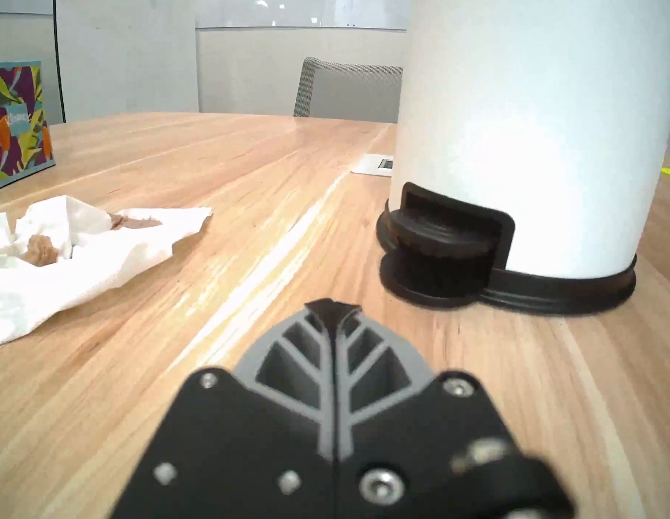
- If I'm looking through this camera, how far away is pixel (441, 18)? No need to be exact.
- 6 inches.
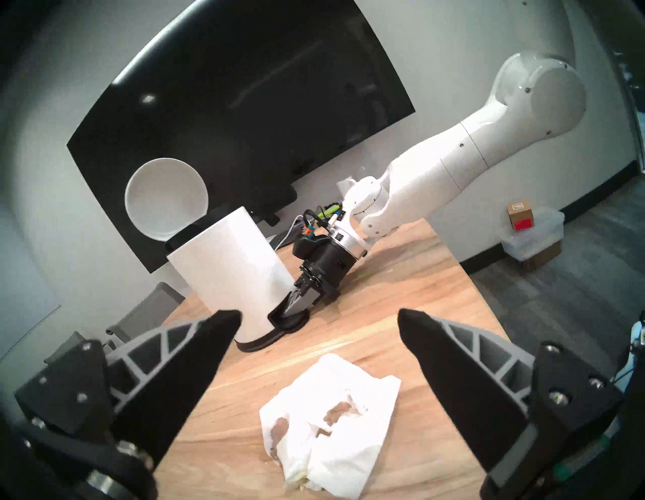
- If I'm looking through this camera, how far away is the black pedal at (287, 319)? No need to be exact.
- 17 inches.
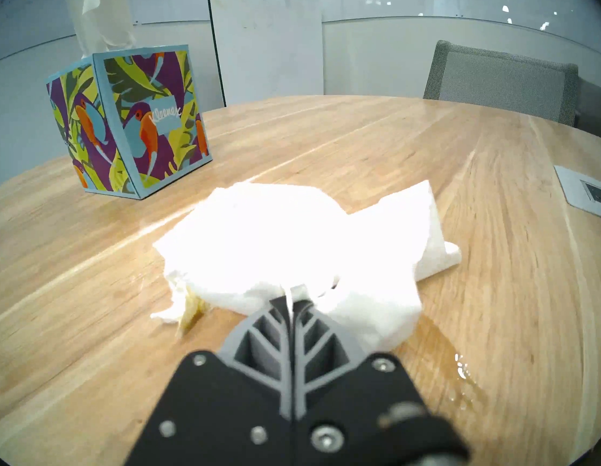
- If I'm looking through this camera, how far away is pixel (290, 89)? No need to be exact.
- 89 inches.
